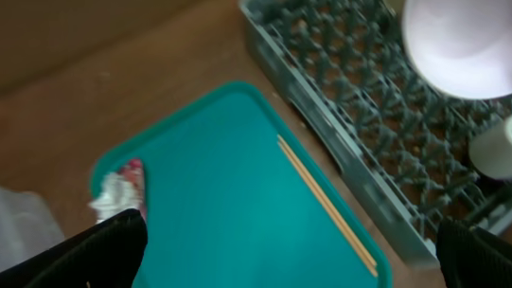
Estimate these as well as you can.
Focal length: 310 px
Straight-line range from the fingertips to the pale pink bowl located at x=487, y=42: 0.283 m.
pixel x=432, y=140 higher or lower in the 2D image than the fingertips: Higher.
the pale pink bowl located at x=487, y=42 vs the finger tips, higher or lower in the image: Higher.
